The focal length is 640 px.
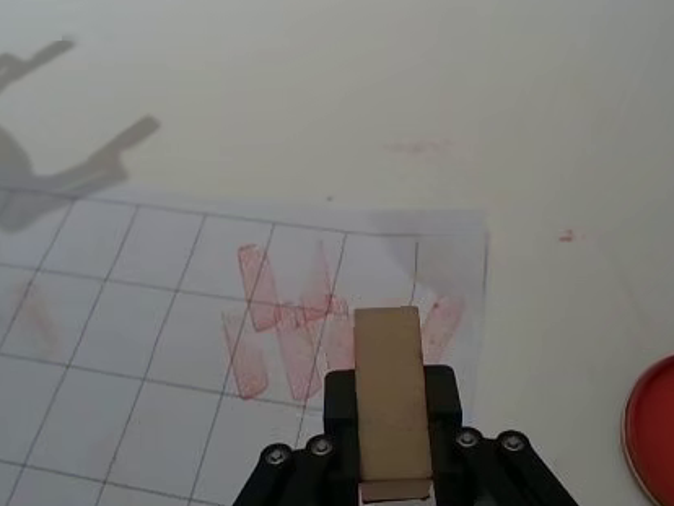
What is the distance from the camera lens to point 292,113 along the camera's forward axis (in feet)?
1.023

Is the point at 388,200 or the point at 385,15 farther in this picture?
the point at 385,15

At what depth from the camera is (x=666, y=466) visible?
0.225 m

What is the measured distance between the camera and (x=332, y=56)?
1.068 ft

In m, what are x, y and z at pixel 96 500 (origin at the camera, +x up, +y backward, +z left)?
(-0.092, -0.247, 0.089)

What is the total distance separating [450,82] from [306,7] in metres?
0.092

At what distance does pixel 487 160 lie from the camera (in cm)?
29.3

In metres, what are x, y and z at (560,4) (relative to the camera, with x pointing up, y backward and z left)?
(0.135, -0.333, -0.121)

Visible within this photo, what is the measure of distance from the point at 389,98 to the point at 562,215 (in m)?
0.101

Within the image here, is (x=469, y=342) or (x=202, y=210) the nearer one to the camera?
(x=469, y=342)

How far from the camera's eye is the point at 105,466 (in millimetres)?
253

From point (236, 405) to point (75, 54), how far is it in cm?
20.9

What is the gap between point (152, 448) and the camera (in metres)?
0.253

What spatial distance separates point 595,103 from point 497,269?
0.105m

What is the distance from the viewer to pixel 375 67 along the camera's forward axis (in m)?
0.321

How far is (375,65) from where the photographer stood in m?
0.321

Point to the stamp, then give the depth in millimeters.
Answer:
[391,394], 159 millimeters
